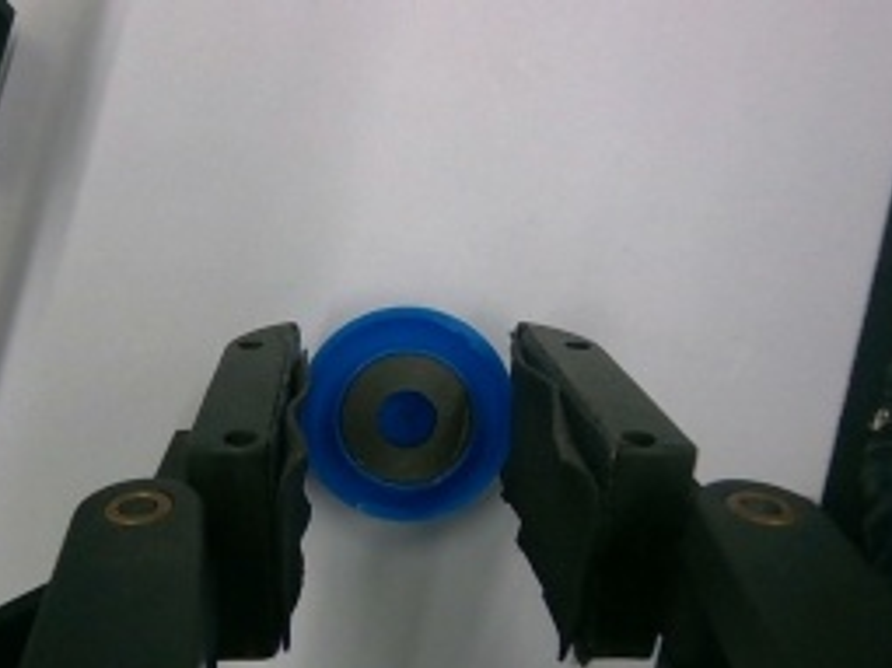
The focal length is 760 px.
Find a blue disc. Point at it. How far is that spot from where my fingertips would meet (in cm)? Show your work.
Where the fingertips would meet: at (390, 387), depth ≈ 10.8 cm
Blue disc: at (404, 417), depth ≈ 9.8 cm
Forward = object depth − fingertip depth = 9.8 − 10.8 = -1.0 cm
Right of the fingertips ≈ 0.1 cm
Down from the fingertips ≈ 0.4 cm
Distance = √(forward² + right² + down²) = √((-1.0)² + 0.1² + 0.4²) = 1.1 cm
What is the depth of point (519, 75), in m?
0.12
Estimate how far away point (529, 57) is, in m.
0.12
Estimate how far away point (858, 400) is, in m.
0.21
